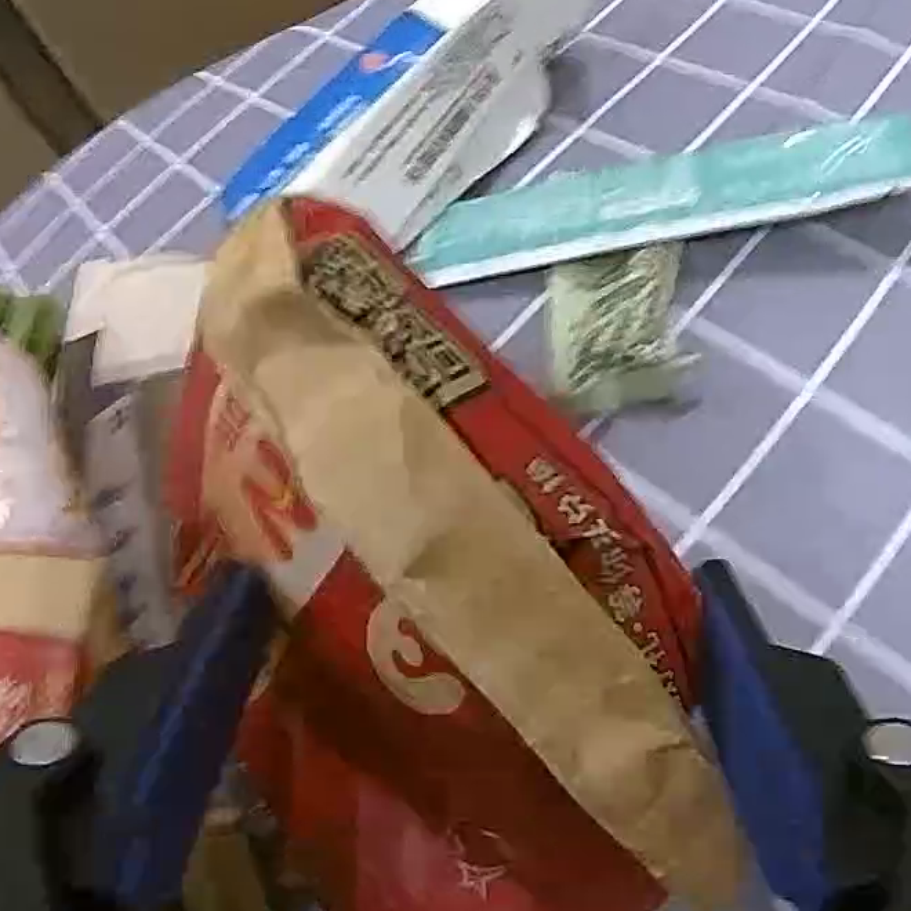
If the teal strip were dragged vertically to the bottom of the photo, would the bottom-right quarter contain it?
Answer: Yes.
Which side should I shove the teal strip from, left or right, so it slides out of the frame across the closer side edge?
Answer: Left.
